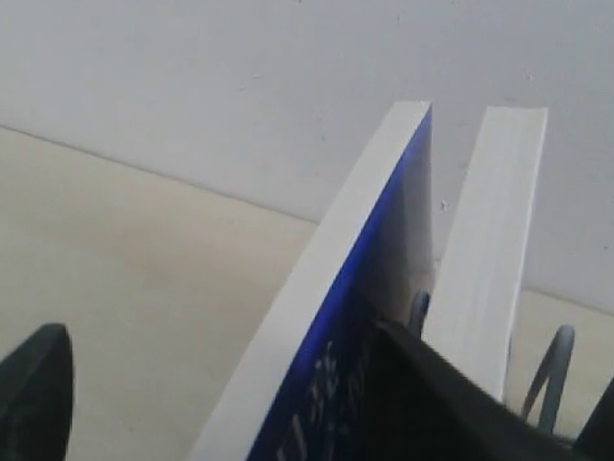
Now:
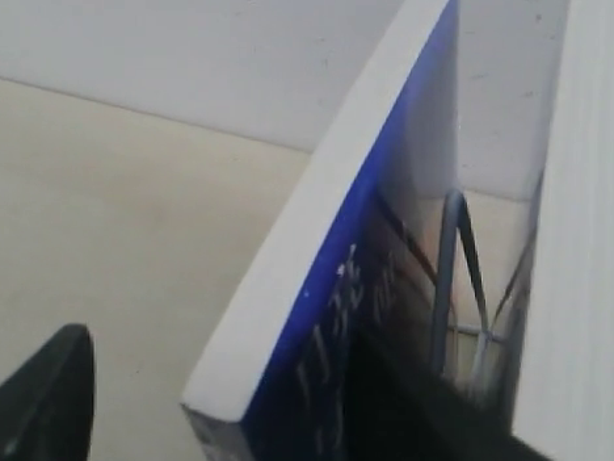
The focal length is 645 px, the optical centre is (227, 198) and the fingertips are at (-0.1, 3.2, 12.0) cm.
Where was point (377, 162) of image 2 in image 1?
[353, 265]
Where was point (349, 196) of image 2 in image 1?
[328, 297]
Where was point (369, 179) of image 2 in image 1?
[346, 281]
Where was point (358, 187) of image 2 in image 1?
[336, 288]
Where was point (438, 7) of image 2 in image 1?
[412, 126]
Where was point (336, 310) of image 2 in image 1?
[313, 400]
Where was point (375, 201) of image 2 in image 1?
[351, 300]
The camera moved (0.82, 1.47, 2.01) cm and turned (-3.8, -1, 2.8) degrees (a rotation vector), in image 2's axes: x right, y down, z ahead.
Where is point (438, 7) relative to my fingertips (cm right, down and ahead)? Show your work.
In image 1: (412, 126)
Lens distortion: small
Without the rotation = (412, 126) rotated by (3.8, 1, -2.8) degrees = (421, 72)
Disparity in y = 72 - 7 = 65 px
Pixels from centre = 72 - 198 = -126 px
Depth = (focal length · move down - pixels from centre · move ahead) / disparity = (645 · 1.47 - (-126) · 2.01) / 65 = (948.15 - (-253.26)) / 65 = 1201.41 / 65 = 18.5 cm
Right of the camera = (x - centre x) · depth / focal length = (438 - 227) · 18.5 / 645 = 6.1 cm
Down from the camera = (y - centre y) · depth / focal length = (7 - 198) · 18.5 / 645 = -5.5 cm
From the fingertips = (right, down, depth) - fingertips = (6.1, -5.5, 18.5) - (-0.1, 3.2, 12.0) = (6.2, -8.7, 6.5) cm
If I closed now, would that point be between the fingertips? no
